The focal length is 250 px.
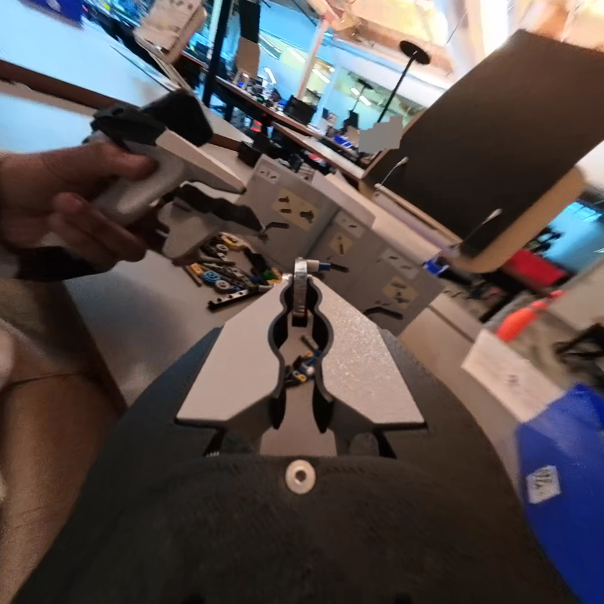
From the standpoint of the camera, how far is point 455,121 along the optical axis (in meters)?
0.509

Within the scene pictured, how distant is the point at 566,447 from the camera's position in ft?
0.882

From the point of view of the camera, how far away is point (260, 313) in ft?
0.335

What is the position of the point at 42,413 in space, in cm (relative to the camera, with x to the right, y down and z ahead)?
(-16.8, 7.2, 16.4)

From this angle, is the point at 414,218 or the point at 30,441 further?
the point at 414,218

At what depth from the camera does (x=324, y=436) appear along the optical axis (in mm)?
227

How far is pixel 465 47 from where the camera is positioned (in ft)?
11.854

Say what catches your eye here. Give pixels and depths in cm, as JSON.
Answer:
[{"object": "white-and-blue pin", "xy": [317, 265], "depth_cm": 15.2}, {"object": "grey table", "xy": [137, 313], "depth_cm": 23.4}, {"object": "slim black Lego beam", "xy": [299, 295], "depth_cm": 13.7}, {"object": "open instruction booklet", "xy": [327, 235], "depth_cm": 38.9}]

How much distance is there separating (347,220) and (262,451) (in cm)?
31.2

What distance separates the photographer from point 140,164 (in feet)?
0.513

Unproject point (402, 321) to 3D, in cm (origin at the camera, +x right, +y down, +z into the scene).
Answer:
(13.5, 2.7, 34.0)

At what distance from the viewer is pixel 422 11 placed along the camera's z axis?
4.095 meters

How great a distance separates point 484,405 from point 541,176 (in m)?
0.395

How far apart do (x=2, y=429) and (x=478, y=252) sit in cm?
59.8

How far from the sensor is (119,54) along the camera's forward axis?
3.752 feet

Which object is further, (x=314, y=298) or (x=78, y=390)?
(x=78, y=390)

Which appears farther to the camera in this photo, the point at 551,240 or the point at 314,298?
the point at 551,240

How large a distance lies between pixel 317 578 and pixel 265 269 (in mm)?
359
